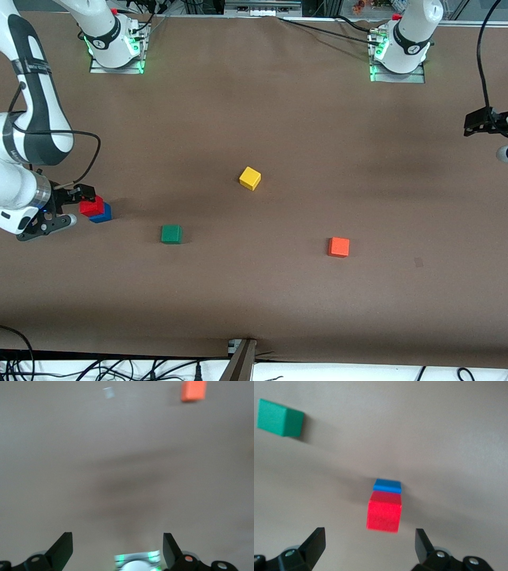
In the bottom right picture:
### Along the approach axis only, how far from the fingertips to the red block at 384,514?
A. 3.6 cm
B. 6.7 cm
B

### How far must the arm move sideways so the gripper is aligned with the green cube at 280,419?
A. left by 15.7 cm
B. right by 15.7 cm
A

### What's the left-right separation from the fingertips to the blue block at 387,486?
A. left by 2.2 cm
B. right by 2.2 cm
B

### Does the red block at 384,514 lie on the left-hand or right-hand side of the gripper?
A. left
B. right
B

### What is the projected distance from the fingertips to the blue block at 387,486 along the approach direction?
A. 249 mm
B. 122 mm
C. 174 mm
B

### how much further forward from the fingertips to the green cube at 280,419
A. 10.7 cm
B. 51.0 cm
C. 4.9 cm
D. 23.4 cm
A

